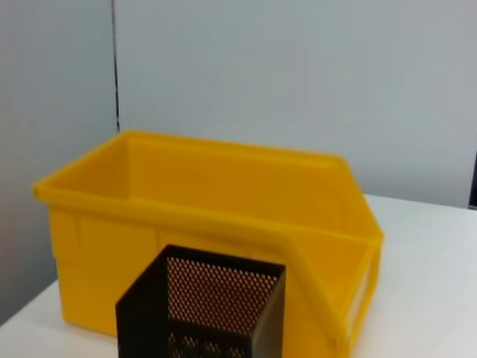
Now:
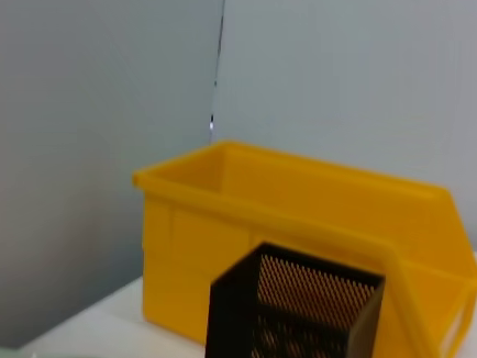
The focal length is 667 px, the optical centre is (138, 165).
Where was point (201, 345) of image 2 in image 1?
hidden
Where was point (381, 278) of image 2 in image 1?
[282, 267]
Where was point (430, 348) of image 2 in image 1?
[336, 323]
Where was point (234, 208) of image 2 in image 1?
[137, 209]
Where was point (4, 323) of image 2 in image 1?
out of view
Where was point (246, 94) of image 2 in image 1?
[147, 70]
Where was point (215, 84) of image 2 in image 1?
[115, 62]
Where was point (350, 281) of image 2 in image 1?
[253, 273]
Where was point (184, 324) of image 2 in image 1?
[107, 324]
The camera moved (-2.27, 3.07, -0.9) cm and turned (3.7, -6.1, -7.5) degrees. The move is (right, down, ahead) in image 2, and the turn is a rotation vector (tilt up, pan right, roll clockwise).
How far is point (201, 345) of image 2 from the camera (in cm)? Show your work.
In image 1: hidden, so can't triangulate
Depth ≈ 48.6 cm
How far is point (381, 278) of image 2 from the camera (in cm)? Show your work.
In image 1: (282, 267)
Lens distortion: small
Without the rotation = (282, 267) rotated by (-3.7, 6.1, 7.5) degrees = (342, 339)
Shift in y = 339 − 278 = 61 px
Pixels from centre = 339 − 165 = 174 px
Depth = (focal length × move down − pixels from centre × move ahead) / shift = (667 × 3.07 − 174 × (-0.9)) / 61 = (2047.69 − (-156.6)) / 61 = 2204.29 / 61 = 36.1 cm
